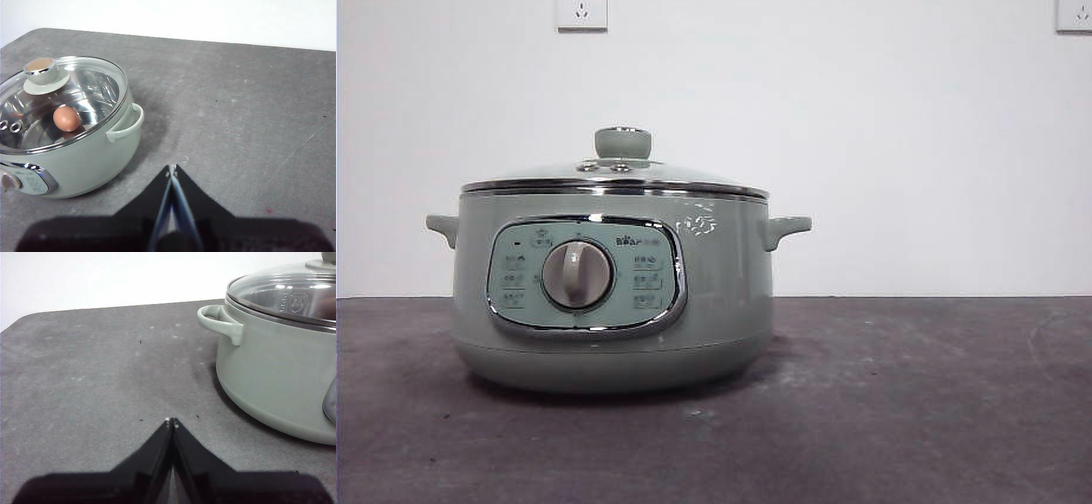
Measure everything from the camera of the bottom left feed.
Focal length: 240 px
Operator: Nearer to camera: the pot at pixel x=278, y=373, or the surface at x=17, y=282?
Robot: the pot at pixel x=278, y=373
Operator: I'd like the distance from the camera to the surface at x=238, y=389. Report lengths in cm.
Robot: 27.7cm
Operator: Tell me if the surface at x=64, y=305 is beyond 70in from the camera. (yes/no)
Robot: no
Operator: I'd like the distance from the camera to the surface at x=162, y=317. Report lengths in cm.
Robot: 63.2cm
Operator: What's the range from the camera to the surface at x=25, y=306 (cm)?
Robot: 69.8cm
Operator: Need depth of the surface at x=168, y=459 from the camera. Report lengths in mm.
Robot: 111mm
